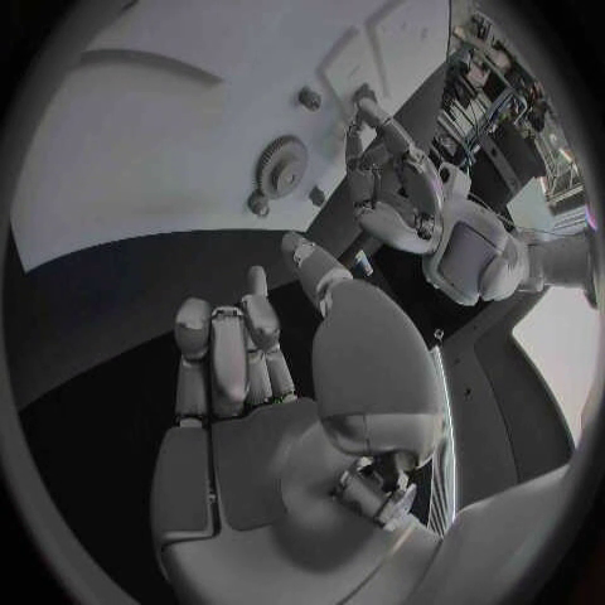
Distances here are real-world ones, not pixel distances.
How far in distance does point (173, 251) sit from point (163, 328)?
14.3cm

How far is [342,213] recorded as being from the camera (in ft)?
1.281

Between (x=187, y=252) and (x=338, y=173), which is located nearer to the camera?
(x=187, y=252)

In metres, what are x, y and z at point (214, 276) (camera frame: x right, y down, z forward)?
(-0.126, -0.030, 0.238)

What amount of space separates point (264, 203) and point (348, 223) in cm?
38.3

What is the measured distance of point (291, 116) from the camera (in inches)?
4.67

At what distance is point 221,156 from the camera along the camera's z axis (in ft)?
0.362

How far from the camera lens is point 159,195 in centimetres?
9.4

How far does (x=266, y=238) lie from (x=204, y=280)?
109 mm

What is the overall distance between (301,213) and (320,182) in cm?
5.4

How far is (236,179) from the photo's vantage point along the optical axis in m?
0.138

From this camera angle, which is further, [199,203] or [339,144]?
[339,144]

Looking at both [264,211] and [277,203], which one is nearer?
[264,211]

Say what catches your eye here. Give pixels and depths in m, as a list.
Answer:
- gear (281, 165): 0.141 m

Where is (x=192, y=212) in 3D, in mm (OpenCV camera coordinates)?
(-97, -65, 130)

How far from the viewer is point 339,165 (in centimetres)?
22.4

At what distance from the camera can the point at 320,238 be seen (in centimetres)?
43.0

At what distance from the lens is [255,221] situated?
0.205 m
